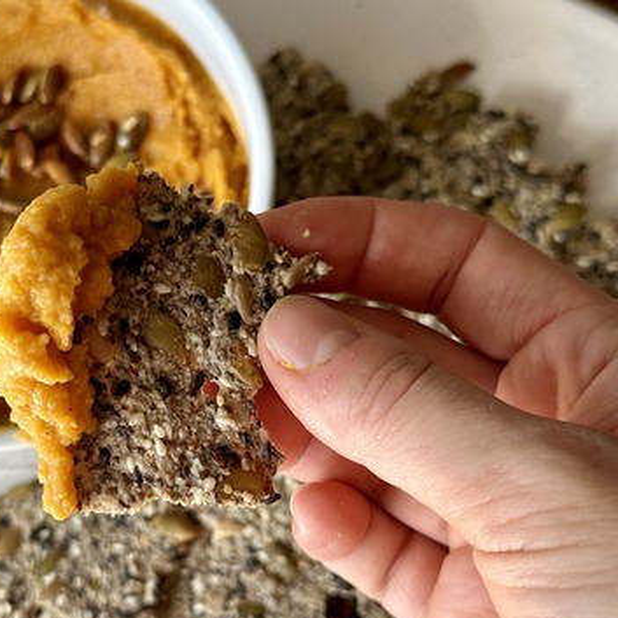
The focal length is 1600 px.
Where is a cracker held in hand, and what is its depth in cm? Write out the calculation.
Pixel: (137, 344)
Endpoints: (116, 168), (158, 498)
Size in pixels = sqrt((158 - 116)**2 + (498 - 168)**2) = 333 px
Real size ~ 5.5 cm
Depth = focal length * real size / size in pixels = 1600 * 5.5 / 333 = 26.4 cm
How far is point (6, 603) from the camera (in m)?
0.327
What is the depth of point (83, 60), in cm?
33.9
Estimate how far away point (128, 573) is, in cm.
32.6
